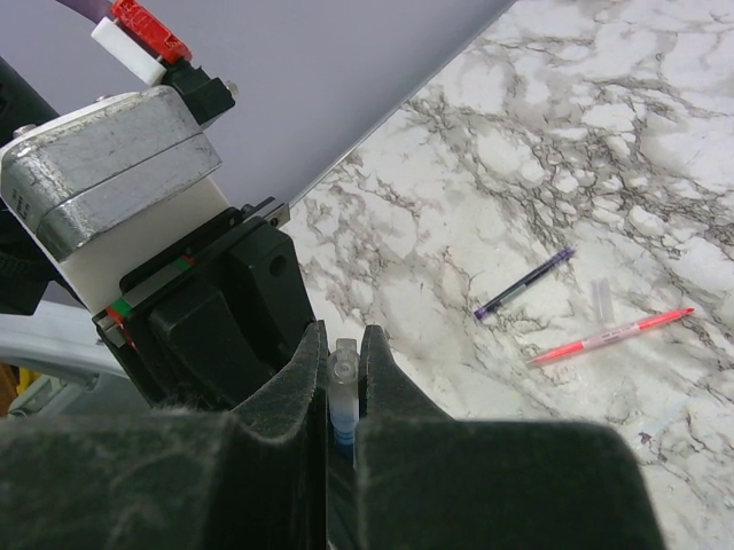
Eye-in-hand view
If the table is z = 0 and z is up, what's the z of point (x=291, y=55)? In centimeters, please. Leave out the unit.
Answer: 14.4
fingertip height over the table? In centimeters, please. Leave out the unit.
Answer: 30.6
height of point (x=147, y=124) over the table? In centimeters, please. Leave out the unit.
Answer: 38.6
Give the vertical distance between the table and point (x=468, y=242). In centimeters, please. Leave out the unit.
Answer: 0.0
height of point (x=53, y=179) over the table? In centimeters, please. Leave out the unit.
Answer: 39.5
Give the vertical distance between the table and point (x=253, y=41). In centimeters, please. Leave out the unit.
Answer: 18.9
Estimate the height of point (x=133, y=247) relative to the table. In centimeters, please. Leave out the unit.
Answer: 35.6
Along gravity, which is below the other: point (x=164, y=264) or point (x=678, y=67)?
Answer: point (x=678, y=67)
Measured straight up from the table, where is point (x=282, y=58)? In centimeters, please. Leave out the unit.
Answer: 14.9
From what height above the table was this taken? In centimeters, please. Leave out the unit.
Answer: 42.8
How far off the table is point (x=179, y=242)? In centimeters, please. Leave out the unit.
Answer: 34.2
